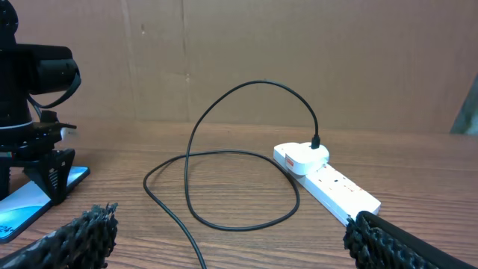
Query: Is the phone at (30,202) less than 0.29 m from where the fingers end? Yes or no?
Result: No.
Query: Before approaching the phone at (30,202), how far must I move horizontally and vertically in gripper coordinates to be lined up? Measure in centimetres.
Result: Left by 30.3 cm; down by 16.6 cm.
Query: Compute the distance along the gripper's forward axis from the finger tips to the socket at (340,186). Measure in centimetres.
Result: 23.0 cm.
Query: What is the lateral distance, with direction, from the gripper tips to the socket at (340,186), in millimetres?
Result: Right by 155 mm.
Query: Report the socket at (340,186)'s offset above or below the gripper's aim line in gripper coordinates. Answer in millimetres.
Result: Down by 153 mm.
